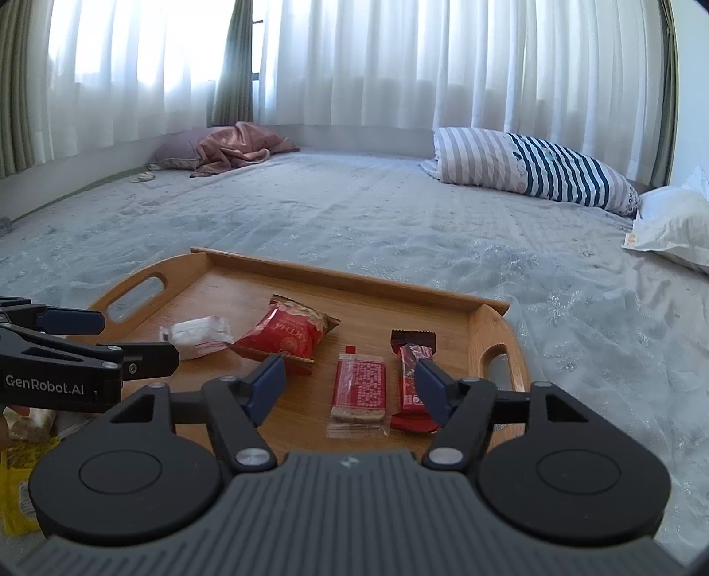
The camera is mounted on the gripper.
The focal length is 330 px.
Prompt: Who is nearer to the camera, the white wrapped cake seen at <200, 335> or the wooden tray seen at <350, 277>?
Response: white wrapped cake

Prompt: What distance is there between the wooden tray seen at <350, 277> and the white wrapped cake seen at <200, 335>, in meters? Digits only.
Response: 0.166

Prompt: Distance from camera to the spot at pixel <403, 254>: does it exceed 0.23 metres? (yes/no)
Response: Yes

Prompt: In terms of depth, which comes first from the camera: the spot at pixel <267, 171> or the red snack bag seen at <288, 335>?
Response: red snack bag seen at <288, 335>

Prompt: What's the distance from my viewpoint to the spot at pixel <330, 210>, in meters? Digits only.
Response: 0.627

Prompt: How much distance separates the camera from the spot at pixel <625, 169>, in meters? Digits only.
Response: 1.192

Prompt: What depth would a depth sensor at the camera report for the spot at pixel <139, 107>, in meters? Digits only.
Response: 0.989

